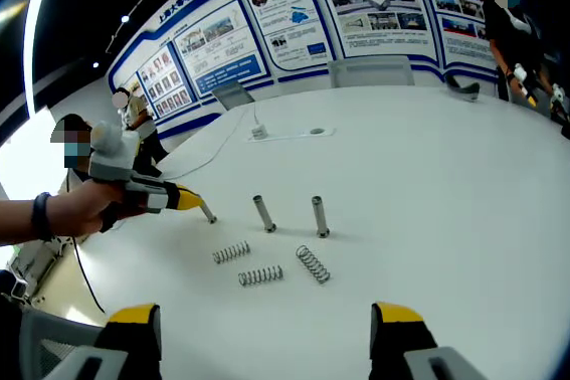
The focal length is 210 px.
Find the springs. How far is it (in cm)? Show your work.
Location: (260, 276)
Opposite edges: (239, 280), (283, 271)
Size in pixels = sqrt((283 - 239)^2 + (280 - 271)^2) = 45 px
True size ≈ 5.3 cm
Depth = focal length * true size / size in pixels = 210 * 5.3 / 45 = 24.7 cm
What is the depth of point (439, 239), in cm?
18.7
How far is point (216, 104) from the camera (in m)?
2.572
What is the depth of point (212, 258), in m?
0.293
